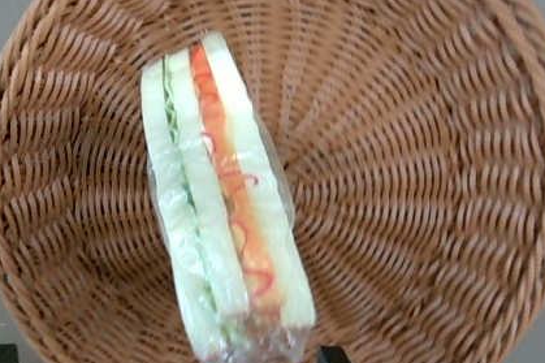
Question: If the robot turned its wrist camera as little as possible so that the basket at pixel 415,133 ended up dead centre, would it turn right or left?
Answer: right

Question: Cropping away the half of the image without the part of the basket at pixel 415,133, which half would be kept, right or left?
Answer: right

